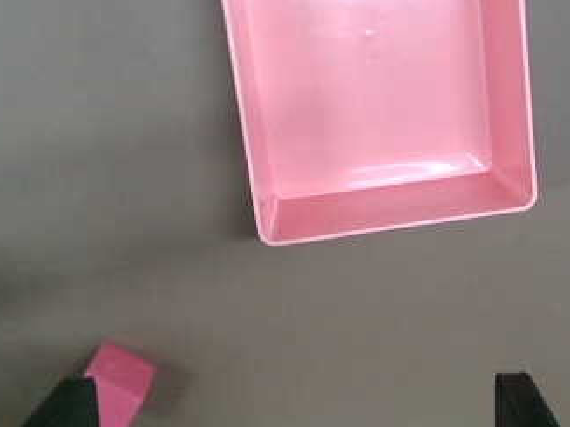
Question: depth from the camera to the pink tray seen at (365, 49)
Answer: 627 millimeters.

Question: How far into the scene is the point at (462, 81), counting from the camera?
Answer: 633 millimeters.

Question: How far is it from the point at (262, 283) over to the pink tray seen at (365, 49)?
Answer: 256 millimeters.

